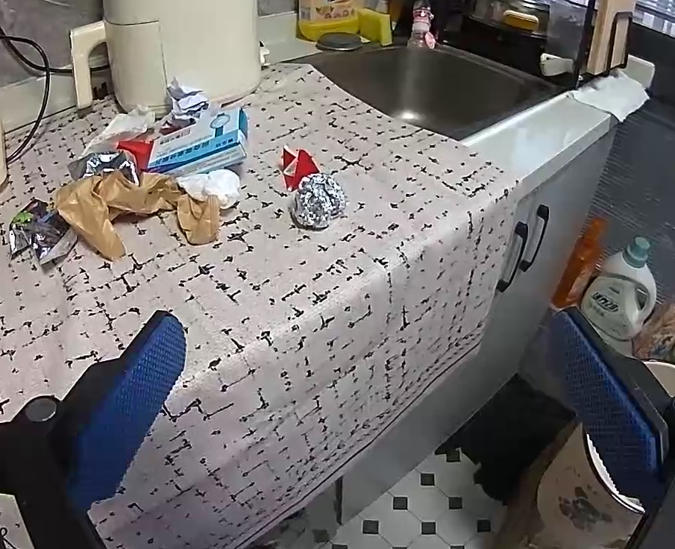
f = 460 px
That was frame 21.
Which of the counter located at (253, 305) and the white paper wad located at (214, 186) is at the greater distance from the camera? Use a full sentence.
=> Measured from the camera, the farther of the counter located at (253, 305) and the white paper wad located at (214, 186) is the white paper wad.
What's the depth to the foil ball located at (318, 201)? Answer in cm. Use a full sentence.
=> From where the picture was taken, the foil ball located at (318, 201) is about 38.7cm away.
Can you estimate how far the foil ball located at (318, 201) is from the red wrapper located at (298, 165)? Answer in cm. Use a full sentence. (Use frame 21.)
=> The segment joining the red wrapper located at (298, 165) and the foil ball located at (318, 201) has a length of 6.0cm.
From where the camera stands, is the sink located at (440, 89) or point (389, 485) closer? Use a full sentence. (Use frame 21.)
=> Comparing the sink located at (440, 89) with point (389, 485), the nearer to the camera is the sink located at (440, 89).
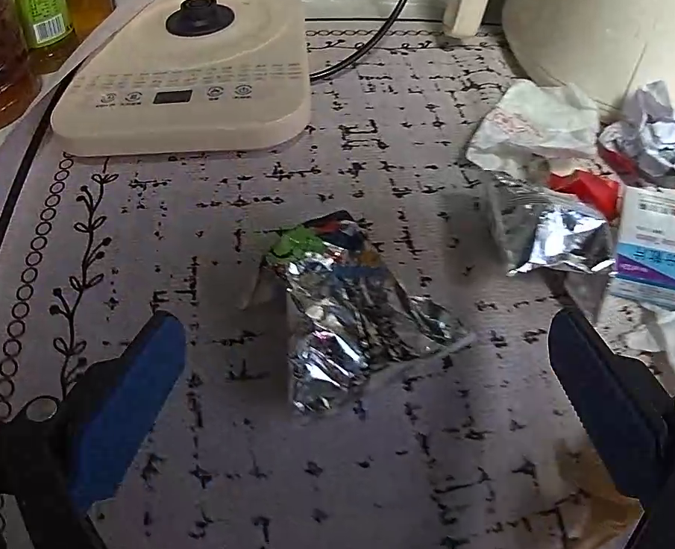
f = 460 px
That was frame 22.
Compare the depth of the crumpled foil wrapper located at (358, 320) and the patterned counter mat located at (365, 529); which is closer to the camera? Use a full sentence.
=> Of the crumpled foil wrapper located at (358, 320) and the patterned counter mat located at (365, 529), the one in front from the camera's view is the patterned counter mat.
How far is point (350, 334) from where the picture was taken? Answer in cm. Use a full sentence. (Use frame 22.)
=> Along the camera's viewing axis, point (350, 334) is 18.3cm out.
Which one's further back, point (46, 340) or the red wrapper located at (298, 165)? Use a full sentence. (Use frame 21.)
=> Between the red wrapper located at (298, 165) and point (46, 340), the one that lies farther from the camera is the red wrapper located at (298, 165).
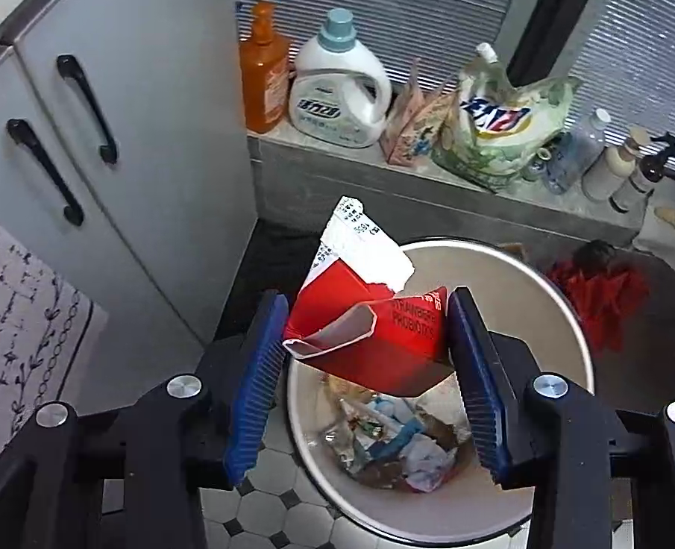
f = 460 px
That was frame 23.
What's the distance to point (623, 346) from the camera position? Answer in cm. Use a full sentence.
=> The distance from the camera to point (623, 346) is 107.4cm.
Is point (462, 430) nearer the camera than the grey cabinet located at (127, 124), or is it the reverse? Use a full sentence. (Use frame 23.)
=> For point (462, 430) versus the grey cabinet located at (127, 124), closer to the camera is the grey cabinet located at (127, 124).
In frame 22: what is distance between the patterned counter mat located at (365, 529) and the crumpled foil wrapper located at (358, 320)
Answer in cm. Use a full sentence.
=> The straight-line distance between the patterned counter mat located at (365, 529) and the crumpled foil wrapper located at (358, 320) is 8.6cm.
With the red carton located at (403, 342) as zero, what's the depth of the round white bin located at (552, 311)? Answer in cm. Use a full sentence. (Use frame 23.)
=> Along the depth axis, the round white bin located at (552, 311) lies beyond the red carton located at (403, 342) by 26.2cm.
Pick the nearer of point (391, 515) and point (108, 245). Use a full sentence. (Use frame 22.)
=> Point (391, 515) and point (108, 245) differ in depth, and the closer of them is point (391, 515).
